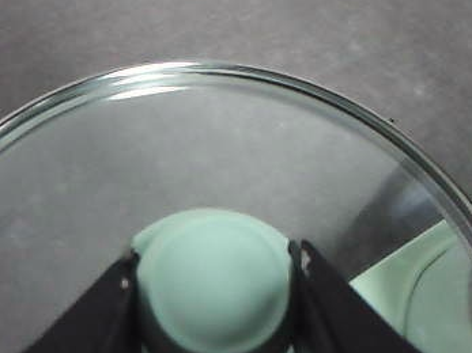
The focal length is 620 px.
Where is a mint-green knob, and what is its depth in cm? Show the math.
Location: (214, 270)
Edge pixels: (140, 302), (289, 289)
Size in the image = √((289 − 140)² + (302 − 289)²) = 150 px
Physical size ≈ 2.6 cm
Depth = focal length × physical size / size in the image = 620 × 2.6 / 150 = 10.7 cm
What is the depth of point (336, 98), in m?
0.177
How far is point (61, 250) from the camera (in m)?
0.176
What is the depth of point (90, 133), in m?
0.176
